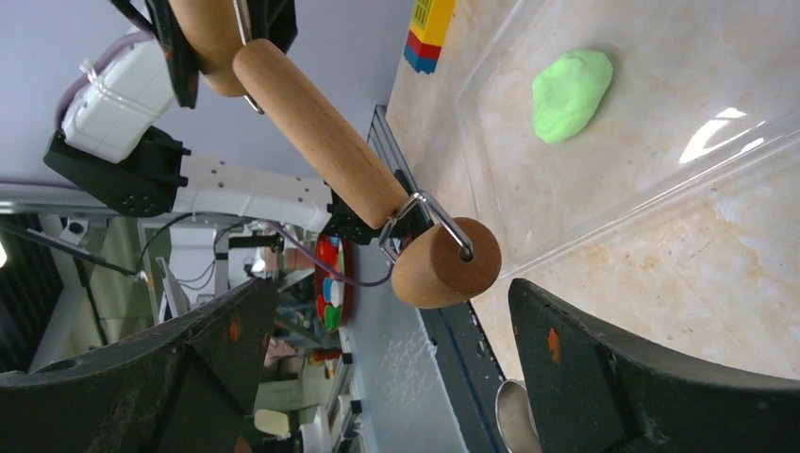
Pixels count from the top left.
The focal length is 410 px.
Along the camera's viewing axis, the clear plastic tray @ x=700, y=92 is 10 inches out.
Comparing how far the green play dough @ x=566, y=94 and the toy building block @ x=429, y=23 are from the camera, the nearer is the green play dough.
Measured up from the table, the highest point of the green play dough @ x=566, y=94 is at 1 inch.
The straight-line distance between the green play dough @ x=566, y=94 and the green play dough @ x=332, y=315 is 32 inches.
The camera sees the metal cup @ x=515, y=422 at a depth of 15 inches.
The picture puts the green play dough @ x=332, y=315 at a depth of 39 inches.
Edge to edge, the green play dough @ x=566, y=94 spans 3 inches.
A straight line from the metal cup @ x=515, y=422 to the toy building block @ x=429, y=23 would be 20 inches long.
